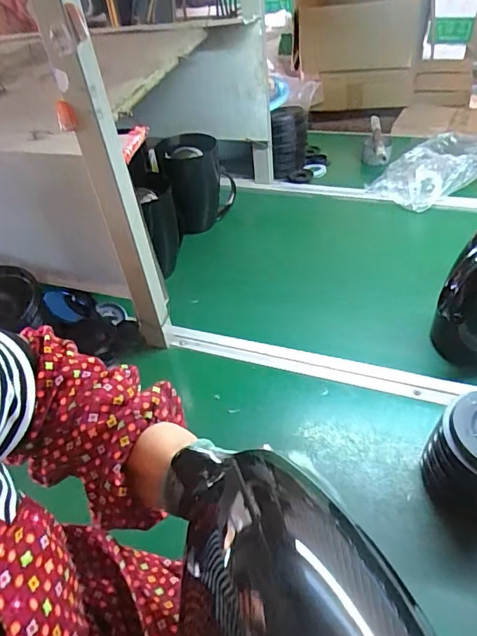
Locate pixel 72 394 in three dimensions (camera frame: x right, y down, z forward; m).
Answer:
(-0.143, 0.066, 0.395)

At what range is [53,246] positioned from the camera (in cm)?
75.7

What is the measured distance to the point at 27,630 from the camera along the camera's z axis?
246 mm

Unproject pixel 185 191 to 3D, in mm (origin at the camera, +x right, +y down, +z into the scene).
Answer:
(-113, -271, 982)

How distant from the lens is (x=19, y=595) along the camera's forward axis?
0.824 feet

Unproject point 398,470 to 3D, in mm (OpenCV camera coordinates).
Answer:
(205, 196, 588)

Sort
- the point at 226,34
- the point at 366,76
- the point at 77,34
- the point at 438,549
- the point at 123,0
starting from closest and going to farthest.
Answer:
1. the point at 77,34
2. the point at 438,549
3. the point at 226,34
4. the point at 123,0
5. the point at 366,76

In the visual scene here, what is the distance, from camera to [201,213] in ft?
3.33

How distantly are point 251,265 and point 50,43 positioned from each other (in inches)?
21.77

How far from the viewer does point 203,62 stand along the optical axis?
98.3 cm

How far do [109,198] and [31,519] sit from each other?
438mm

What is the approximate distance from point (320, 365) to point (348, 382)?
0.162 ft

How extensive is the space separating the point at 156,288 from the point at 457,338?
1.569ft

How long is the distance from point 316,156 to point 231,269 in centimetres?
45.9

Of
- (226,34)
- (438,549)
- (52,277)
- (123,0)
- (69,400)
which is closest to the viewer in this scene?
(69,400)

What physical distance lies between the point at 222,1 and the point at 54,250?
1257 mm

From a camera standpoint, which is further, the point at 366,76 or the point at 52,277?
the point at 366,76

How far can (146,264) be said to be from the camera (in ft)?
2.21

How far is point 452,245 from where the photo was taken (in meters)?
0.86

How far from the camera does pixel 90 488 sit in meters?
0.37

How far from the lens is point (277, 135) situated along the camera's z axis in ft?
3.57

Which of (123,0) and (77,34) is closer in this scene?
(77,34)

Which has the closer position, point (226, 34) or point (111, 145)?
point (111, 145)
